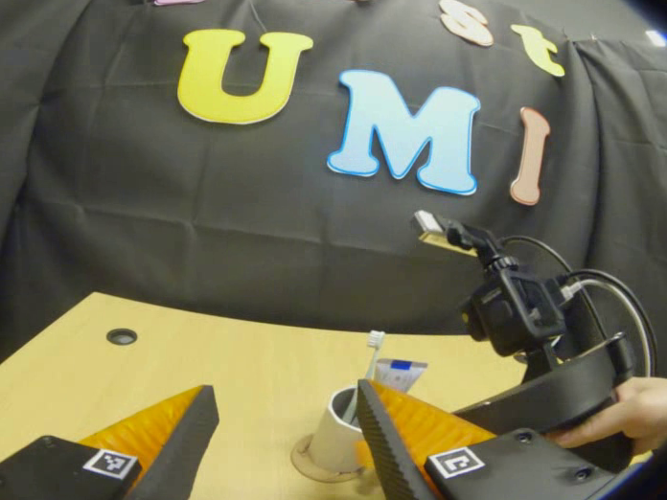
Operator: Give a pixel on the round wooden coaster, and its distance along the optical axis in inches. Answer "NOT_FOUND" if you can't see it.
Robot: x=313, y=470, 11.2 inches
